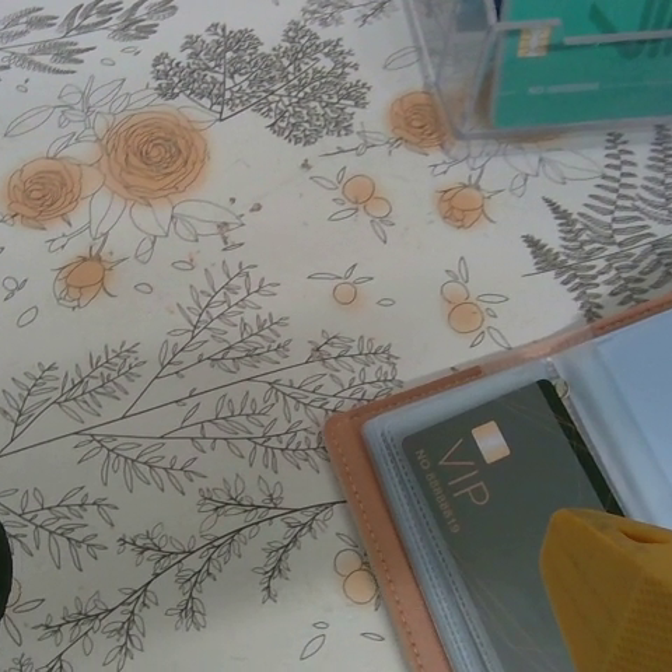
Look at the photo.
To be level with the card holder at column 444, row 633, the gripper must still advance 3.8 centimeters.
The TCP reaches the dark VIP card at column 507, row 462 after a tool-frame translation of 7.1 centimeters to the right, 3.4 centimeters down and 6.5 centimeters forward.
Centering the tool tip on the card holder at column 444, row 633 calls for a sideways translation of 5.1 centimeters to the right.
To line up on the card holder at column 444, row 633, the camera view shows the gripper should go down.
